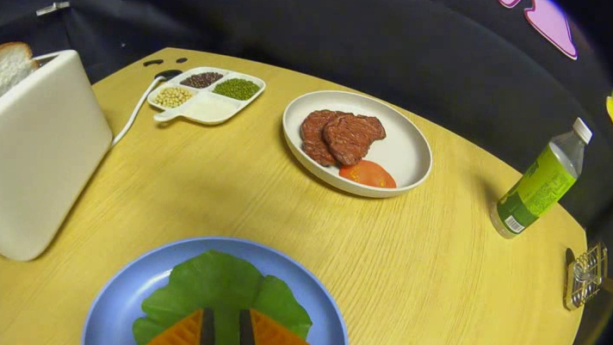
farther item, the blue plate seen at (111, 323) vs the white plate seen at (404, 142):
the white plate
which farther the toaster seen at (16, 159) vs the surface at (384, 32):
the surface at (384, 32)
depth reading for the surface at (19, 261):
6.5 inches
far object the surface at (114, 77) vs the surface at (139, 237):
the surface at (114, 77)
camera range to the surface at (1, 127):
4.5 inches
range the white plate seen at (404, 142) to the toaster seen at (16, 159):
17.9 inches
